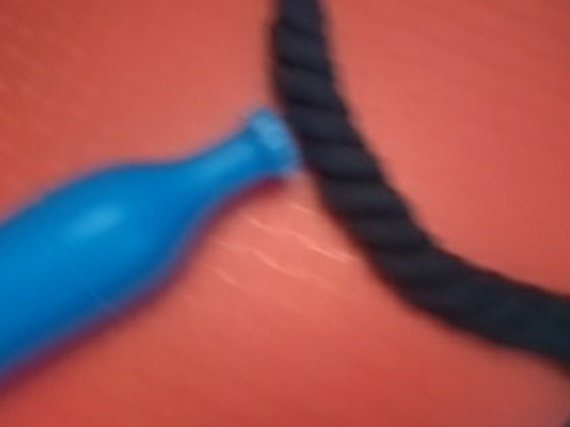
how far apart the point at (190, 280) and the point at (37, 371)
Answer in cm. A rough figure will do. It's about 5 centimeters.
Checking: how far is the point at (63, 399) from my camera right now, in cm? A rough figure will do. It's 17 centimeters away.
Give me the depth of the point at (37, 371). Answer in cm. A rough figure will do. It's about 17 centimeters away.
Distance of the point at (63, 399) relative to the point at (462, 35), in cm? A rough figure will do. Around 15 centimeters.
Distance from the point at (274, 51) to the point at (359, 178), in cm? A rough figure will do. I get 4 centimeters.
The point at (274, 51) — depth, in cm? A rough figure will do. It's 18 centimeters away.
Report the depth value at the point at (190, 280). Answer in cm. A rough figure will do. Its depth is about 18 centimeters.
